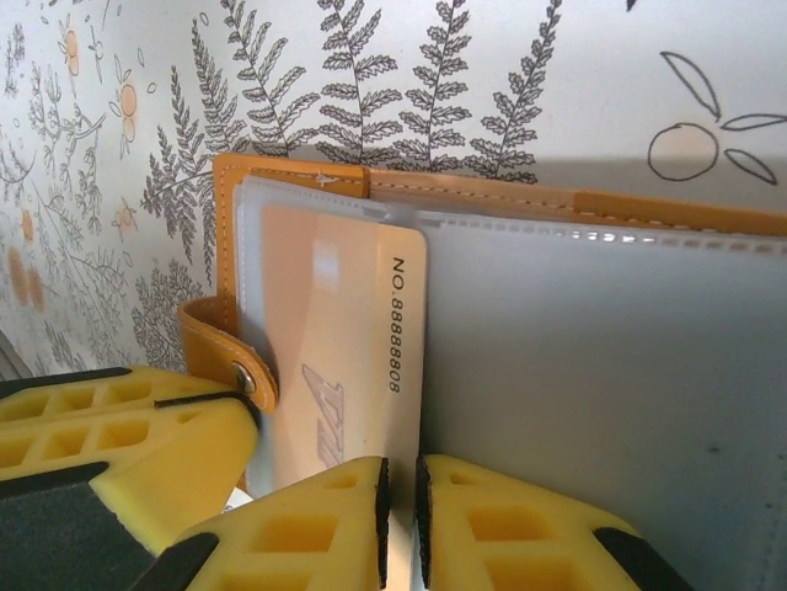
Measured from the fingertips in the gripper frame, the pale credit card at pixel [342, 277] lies 1.2 centimeters to the left, 3.5 centimeters up and 1.7 centimeters forward.
